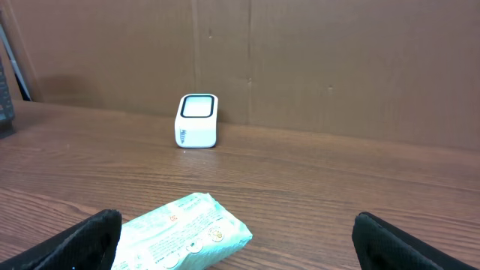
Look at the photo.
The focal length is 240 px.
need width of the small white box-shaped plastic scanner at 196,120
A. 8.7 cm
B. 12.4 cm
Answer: A
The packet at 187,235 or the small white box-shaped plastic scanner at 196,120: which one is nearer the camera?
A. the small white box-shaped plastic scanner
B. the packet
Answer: B
